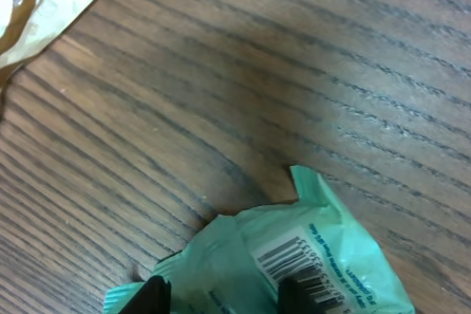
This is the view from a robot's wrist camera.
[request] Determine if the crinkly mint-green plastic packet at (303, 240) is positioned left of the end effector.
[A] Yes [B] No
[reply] B
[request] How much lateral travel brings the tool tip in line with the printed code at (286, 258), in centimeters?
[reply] 1.4 cm to the right
